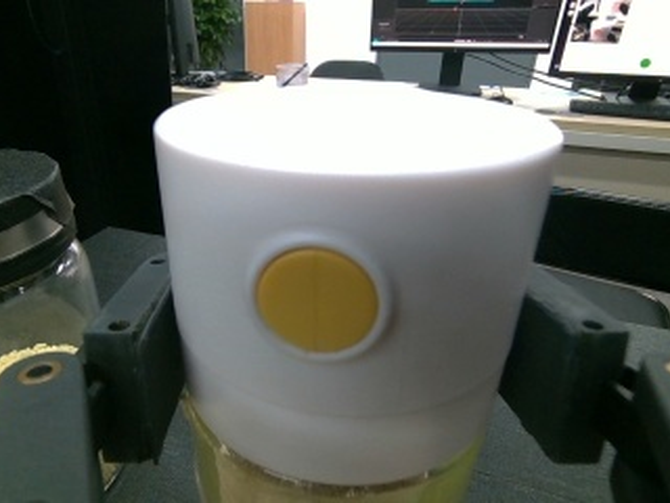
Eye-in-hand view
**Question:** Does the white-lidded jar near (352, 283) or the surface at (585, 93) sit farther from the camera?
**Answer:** surface at (585, 93)

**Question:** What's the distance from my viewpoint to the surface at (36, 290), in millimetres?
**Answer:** 108

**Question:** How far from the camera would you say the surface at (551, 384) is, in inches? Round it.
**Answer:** 3

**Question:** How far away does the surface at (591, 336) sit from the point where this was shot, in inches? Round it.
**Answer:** 3

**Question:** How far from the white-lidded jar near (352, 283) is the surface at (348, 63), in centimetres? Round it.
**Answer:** 247

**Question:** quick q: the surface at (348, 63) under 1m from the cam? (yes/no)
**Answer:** No.

